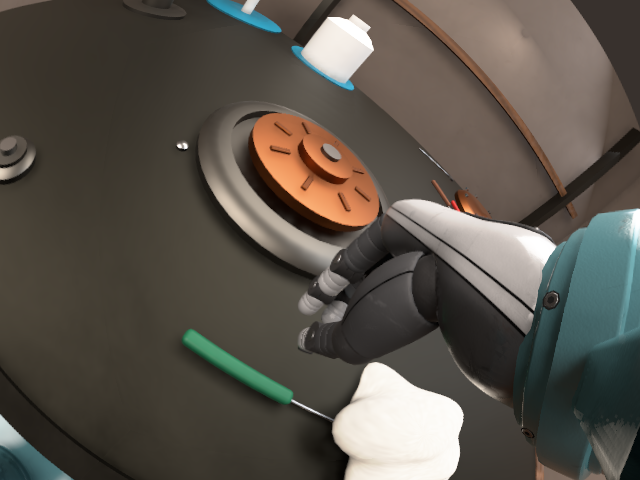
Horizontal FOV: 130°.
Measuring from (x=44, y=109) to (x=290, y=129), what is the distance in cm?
43.8

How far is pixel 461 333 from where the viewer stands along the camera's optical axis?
6.2cm

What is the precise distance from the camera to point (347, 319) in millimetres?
103

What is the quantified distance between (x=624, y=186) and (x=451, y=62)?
2.009m

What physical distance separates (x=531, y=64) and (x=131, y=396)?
243.2cm

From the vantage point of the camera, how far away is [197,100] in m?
0.462

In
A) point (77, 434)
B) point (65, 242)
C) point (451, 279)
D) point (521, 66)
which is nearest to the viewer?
point (451, 279)

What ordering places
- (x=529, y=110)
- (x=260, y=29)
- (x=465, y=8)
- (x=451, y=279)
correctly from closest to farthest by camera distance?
(x=451, y=279) → (x=260, y=29) → (x=465, y=8) → (x=529, y=110)

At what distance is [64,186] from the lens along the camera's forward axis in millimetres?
228

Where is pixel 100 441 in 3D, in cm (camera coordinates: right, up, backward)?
(-18.3, -16.8, -13.9)

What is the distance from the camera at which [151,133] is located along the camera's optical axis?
353 mm

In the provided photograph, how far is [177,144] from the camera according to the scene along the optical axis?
36.6 cm

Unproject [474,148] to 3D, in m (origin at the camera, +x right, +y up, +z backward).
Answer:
(1.179, 0.698, -1.844)

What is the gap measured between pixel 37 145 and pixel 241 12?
1273 mm

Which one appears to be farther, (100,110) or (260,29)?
(260,29)

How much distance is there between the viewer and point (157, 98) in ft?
1.307

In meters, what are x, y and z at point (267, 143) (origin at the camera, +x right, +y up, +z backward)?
(-0.084, 0.155, -0.428)

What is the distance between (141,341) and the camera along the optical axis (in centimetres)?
21.6

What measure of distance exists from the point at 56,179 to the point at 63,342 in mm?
193

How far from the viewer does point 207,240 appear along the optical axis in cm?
32.5

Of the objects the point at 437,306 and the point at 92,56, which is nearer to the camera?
the point at 437,306

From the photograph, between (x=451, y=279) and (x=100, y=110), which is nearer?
(x=451, y=279)

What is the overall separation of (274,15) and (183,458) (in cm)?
237.9
